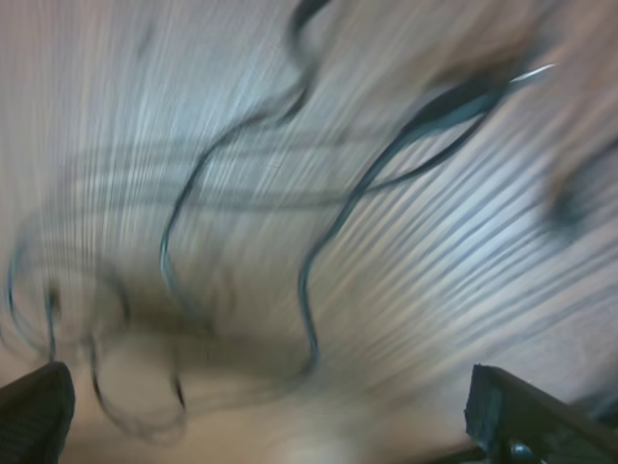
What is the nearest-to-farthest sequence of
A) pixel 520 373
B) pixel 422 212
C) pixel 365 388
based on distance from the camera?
pixel 422 212 → pixel 520 373 → pixel 365 388

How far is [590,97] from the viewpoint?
0.153 m

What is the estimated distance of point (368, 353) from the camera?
0.304m

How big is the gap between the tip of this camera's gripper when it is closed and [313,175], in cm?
12.2

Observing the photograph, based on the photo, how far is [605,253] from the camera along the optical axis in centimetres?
20.1

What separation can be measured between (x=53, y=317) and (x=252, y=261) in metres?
0.245

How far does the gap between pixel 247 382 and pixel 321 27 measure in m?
0.319

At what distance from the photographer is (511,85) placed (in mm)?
155

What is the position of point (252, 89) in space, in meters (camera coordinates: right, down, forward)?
(-0.024, -0.059, 0.173)

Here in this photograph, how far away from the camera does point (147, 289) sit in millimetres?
302

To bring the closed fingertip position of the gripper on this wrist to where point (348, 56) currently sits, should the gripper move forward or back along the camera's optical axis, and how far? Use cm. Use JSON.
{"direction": "forward", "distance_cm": 6.2}

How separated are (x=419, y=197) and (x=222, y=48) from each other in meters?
0.108

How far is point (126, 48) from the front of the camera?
170 mm

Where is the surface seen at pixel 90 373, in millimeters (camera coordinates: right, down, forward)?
(-248, 161, 455)

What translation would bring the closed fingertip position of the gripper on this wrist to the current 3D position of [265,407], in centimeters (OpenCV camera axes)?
(-3.6, 14.2, 32.1)

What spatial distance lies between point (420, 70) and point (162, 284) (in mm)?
222

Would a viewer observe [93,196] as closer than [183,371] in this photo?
Yes

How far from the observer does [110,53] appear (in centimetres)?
17.2

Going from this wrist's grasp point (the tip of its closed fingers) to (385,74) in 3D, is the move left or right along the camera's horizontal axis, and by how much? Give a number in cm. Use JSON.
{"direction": "right", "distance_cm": 3.6}

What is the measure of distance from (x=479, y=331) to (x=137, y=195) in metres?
0.219

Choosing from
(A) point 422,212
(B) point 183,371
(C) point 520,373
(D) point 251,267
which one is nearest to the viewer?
(A) point 422,212

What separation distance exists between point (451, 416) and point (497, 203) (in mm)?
229

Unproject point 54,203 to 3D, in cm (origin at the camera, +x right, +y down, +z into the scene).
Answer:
(-16.1, -1.8, 25.2)

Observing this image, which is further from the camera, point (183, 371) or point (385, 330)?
point (183, 371)

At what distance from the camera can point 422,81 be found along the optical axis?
0.523ft

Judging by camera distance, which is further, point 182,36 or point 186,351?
point 186,351

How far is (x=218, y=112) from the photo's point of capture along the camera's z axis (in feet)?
0.605
